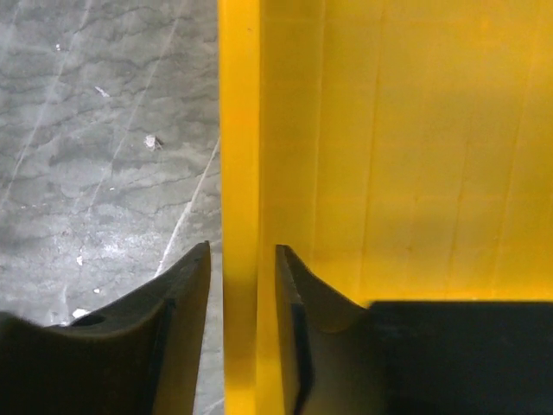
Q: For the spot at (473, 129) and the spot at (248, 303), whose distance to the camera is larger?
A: The spot at (473, 129).
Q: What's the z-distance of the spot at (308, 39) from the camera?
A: About 166 mm.
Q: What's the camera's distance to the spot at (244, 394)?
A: About 145 mm.
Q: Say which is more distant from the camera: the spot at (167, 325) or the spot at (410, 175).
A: The spot at (410, 175).
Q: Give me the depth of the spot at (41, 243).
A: About 172 mm.
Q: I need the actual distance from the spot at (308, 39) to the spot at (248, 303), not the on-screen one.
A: About 115 mm.
